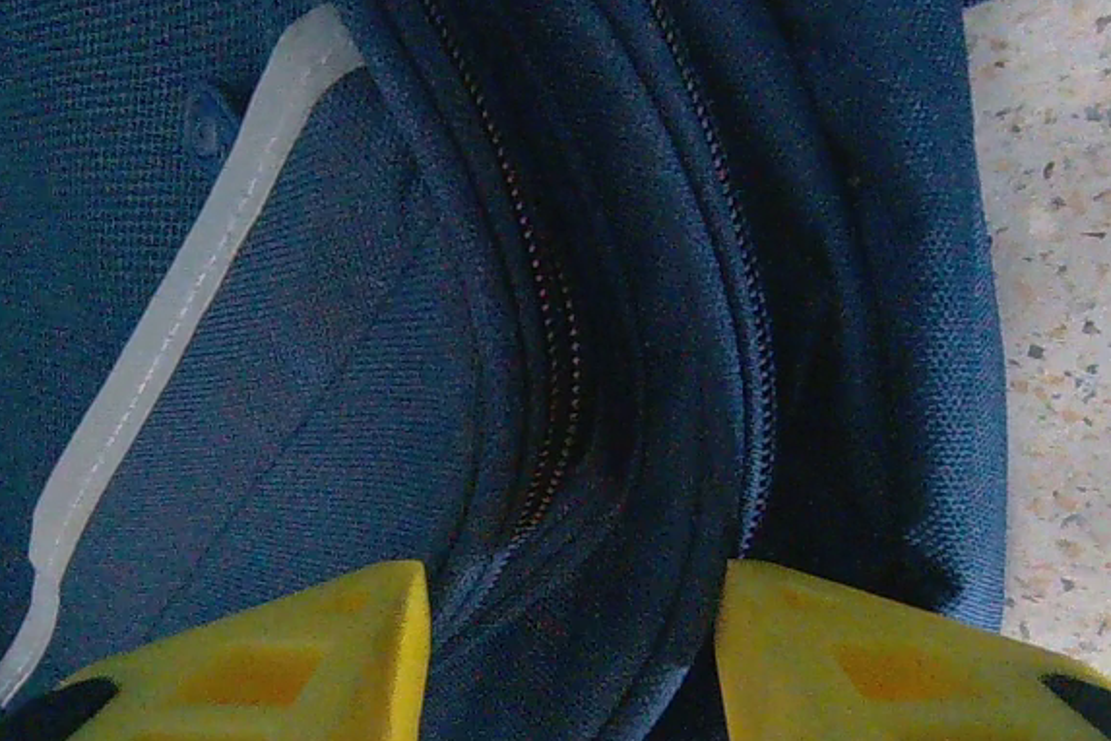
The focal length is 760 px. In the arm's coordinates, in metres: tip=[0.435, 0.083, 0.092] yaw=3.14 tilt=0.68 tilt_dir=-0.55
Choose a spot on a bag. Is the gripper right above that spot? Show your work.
Bag: pixel (481, 212)
Spot straight below the gripper: (578, 594)
Gap right in the image ≈ -0.006 m
Gap up in the image ≈ 0.047 m
Image right, in the arm's axes = (cos(yaw), sin(yaw)) = (cos(3.14), sin(3.14)) = (-1.000, 0.002)
Image up, in the arm's axes = (-sin(yaw), cos(yaw)) = (-0.002, -1.000)
Move = gap right * image right + gap up * image up = -0.006 * (-1.000, 0.002) + 0.047 * (-0.002, -1.000) = (0.006, -0.047) m
Goal = tip + move = (0.435, 0.083) + (0.006, -0.047) = (0.441, 0.036) m
Length of the move = sqrt(0.006^2 + (-0.047)^2) = 0.047 m
Lined up (within 0.02 m)? 0.047 >= 0.02, so no
